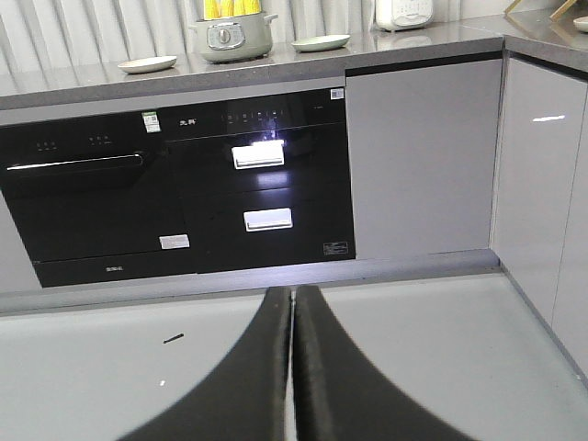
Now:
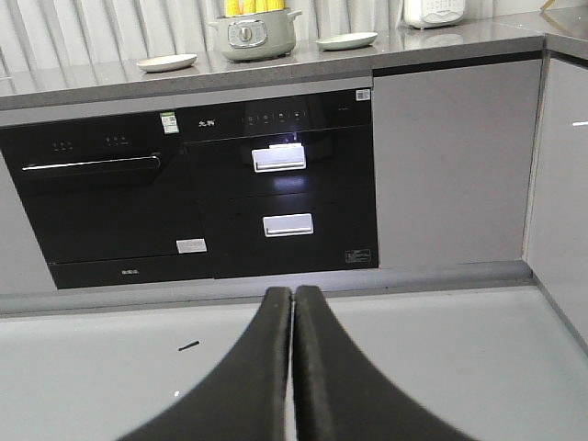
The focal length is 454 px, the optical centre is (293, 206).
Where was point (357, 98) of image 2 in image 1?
[332, 97]
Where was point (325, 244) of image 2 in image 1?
[304, 238]
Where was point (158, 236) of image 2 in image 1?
[142, 233]
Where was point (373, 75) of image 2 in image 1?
[346, 75]
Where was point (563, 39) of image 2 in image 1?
[520, 41]
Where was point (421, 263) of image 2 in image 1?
[395, 254]
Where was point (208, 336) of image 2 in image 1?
[192, 329]
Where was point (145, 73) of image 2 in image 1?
[127, 74]
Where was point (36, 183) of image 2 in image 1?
[20, 183]
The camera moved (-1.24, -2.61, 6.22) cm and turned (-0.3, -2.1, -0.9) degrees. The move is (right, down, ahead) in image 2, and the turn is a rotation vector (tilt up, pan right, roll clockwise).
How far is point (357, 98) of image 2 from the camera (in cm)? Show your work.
Same point in image 1: (332, 97)
Lens distortion: small
Without the rotation = (332, 97) rotated by (0.3, 2.1, 0.9) degrees = (351, 95)
Disparity in x = 351 - 357 = -6 px, too small to triangulate
Depth by eye ~ 131.6 cm
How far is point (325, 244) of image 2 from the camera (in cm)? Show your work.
Same point in image 1: (304, 238)
Lens distortion: small
Without the rotation = (304, 238) rotated by (0.3, 2.1, 0.9) degrees = (320, 236)
Disparity in y = 236 - 244 = -8 px, too small to triangulate
Depth by eye ~ 154.8 cm
